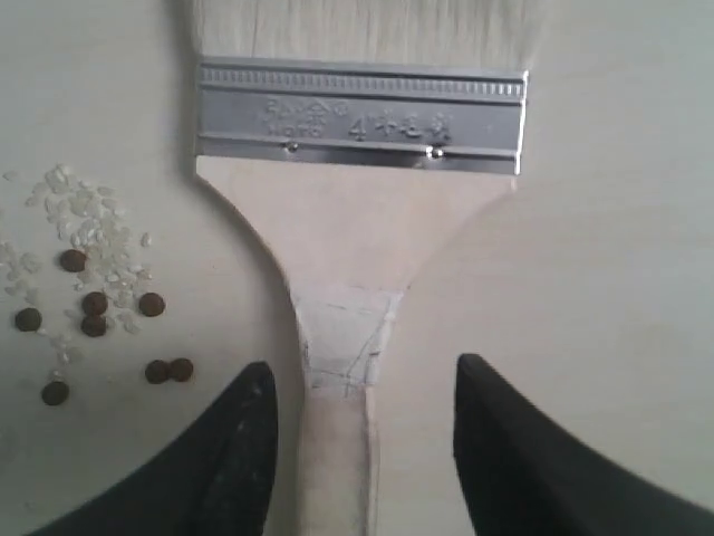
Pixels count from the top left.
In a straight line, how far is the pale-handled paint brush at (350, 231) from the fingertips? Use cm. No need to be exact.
The distance separating the pale-handled paint brush at (350, 231) from the fingertips is 5cm.
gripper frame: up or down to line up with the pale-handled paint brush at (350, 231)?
For pointing at the pale-handled paint brush at (350, 231), the required vertical shift in the tool frame is up.
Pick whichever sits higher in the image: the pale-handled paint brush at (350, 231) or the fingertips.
In the image, the pale-handled paint brush at (350, 231) appears higher than the fingertips.
